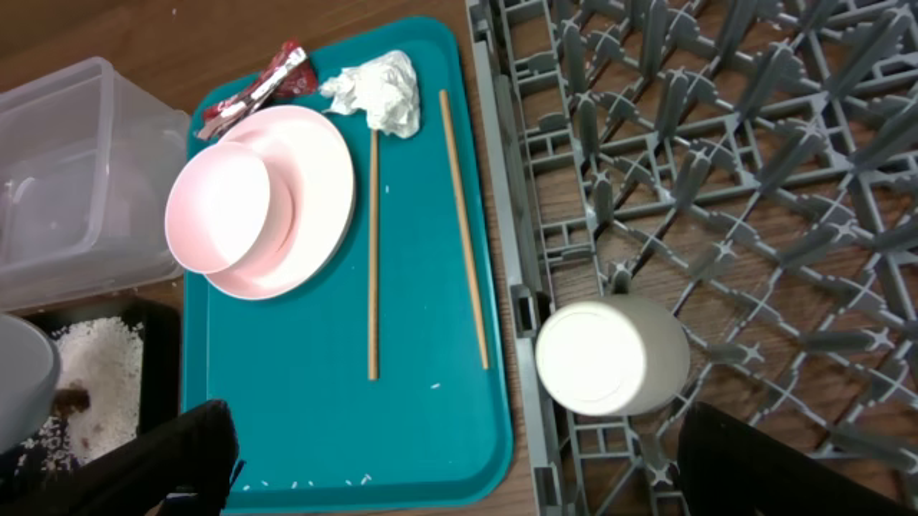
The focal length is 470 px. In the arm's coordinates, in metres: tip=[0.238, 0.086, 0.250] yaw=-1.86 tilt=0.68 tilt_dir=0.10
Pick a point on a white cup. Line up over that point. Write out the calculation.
White cup: pixel (610, 344)
Going straight down, the gripper lands at: (544, 379)
Error right in the picture ≈ 0.033 m
Error up in the picture ≈ 0.018 m
Picture right, in the arm's axes = (cos(yaw), sin(yaw)) = (cos(-1.86), sin(-1.86)) = (-0.285, -0.958)
Picture up, in the arm's axes = (-sin(yaw), cos(yaw)) = (0.958, -0.285)
Move = error right * picture right + error up * picture up = 0.033 * (-0.285, -0.958) + 0.018 * (0.958, -0.285) = (0.008, -0.037) m
Target = tip + move = (0.238, 0.086) + (0.008, -0.037) = (0.246, 0.049) m
Length of the move = sqrt(0.008^2 + (-0.037)^2) = 0.038 m
Lined up before the move (within 0.02 m)? 0.038 >= 0.02, so no
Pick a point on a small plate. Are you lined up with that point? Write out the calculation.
Small plate: pixel (289, 134)
Going straight down, the gripper lands at: (544, 379)
Error right in the picture ≈ -0.242 m
Error up in the picture ≈ 0.213 m
Picture right, in the arm's axes = (cos(yaw), sin(yaw)) = (cos(-1.86), sin(-1.86)) = (-0.285, -0.958)
Picture up, in the arm's axes = (-sin(yaw), cos(yaw)) = (0.958, -0.285)
Move = error right * picture right + error up * picture up = -0.242 * (-0.285, -0.958) + 0.213 * (0.958, -0.285) = (0.273, 0.171) m
Target = tip + move = (0.238, 0.086) + (0.273, 0.171) = (0.511, 0.257) m
Length of the move = sqrt(0.273^2 + 0.171^2) = 0.322 m
Lined up (within 0.02 m)? 0.322 >= 0.02, so no
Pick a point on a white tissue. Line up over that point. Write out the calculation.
White tissue: pixel (375, 88)
Going straight down, the gripper lands at: (544, 379)
Error right in the picture ≈ -0.143 m
Error up in the picture ≈ 0.232 m
Picture right, in the arm's axes = (cos(yaw), sin(yaw)) = (cos(-1.86), sin(-1.86)) = (-0.285, -0.958)
Picture up, in the arm's axes = (-sin(yaw), cos(yaw)) = (0.958, -0.285)
Move = error right * picture right + error up * picture up = -0.143 * (-0.285, -0.958) + 0.232 * (0.958, -0.285) = (0.263, 0.071) m
Target = tip + move = (0.238, 0.086) + (0.263, 0.071) = (0.501, 0.157) m
Length of the move = sqrt(0.263^2 + 0.071^2) = 0.272 m
Lined up before the move (within 0.02 m)? 0.272 >= 0.02, so no
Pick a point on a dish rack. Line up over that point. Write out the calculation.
Dish rack: pixel (703, 122)
Going straight down, the gripper lands at: (544, 379)
Error right in the picture ≈ 0.106 m
Error up in the picture ≈ 0.171 m
Picture right, in the arm's axes = (cos(yaw), sin(yaw)) = (cos(-1.86), sin(-1.86)) = (-0.285, -0.958)
Picture up, in the arm's axes = (-sin(yaw), cos(yaw)) = (0.958, -0.285)
Move = error right * picture right + error up * picture up = 0.106 * (-0.285, -0.958) + 0.171 * (0.958, -0.285) = (0.134, -0.150) m
Target = tip + move = (0.238, 0.086) + (0.134, -0.150) = (0.372, -0.064) m
Length of the move = sqrt(0.134^2 + (-0.150)^2) = 0.201 m
Lined up before the move (within 0.02 m)? 0.201 >= 0.02, so no
